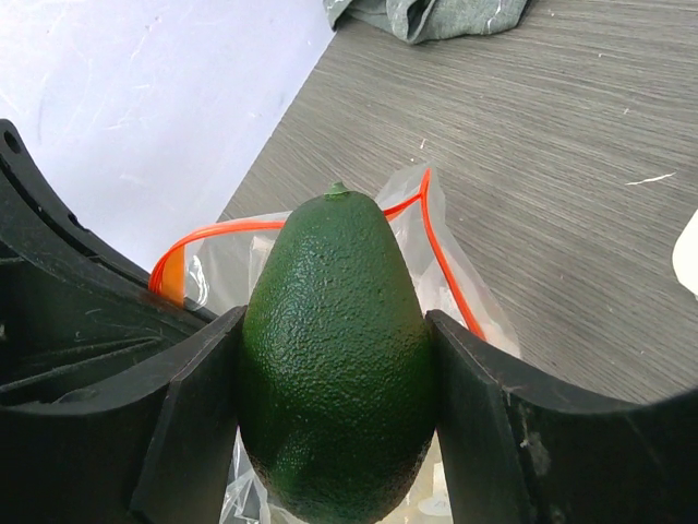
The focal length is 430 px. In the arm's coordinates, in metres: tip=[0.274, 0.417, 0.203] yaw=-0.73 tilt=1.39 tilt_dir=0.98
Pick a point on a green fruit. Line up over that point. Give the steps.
Green fruit: at (335, 384)
Spot straight below the gripper: (336, 318)
Gap right in the image ≈ 0.024 m
Gap up in the image ≈ -0.030 m
Image right, in the arm's axes = (cos(yaw), sin(yaw)) = (cos(-0.73), sin(-0.73)) = (0.745, -0.667)
Image up, in the arm's axes = (-sin(yaw), cos(yaw)) = (0.667, 0.745)
Move = gap right * image right + gap up * image up = 0.024 * (0.745, -0.667) + (-0.030) * (0.667, 0.745) = (-0.002, -0.038) m
Goal = tip + move = (0.274, 0.417) + (-0.002, -0.038) = (0.272, 0.379) m
Length of the move = sqrt((-0.002)^2 + (-0.038)^2) = 0.038 m
Lined up before moving (within 0.02 m)? 0.038 >= 0.02, so no
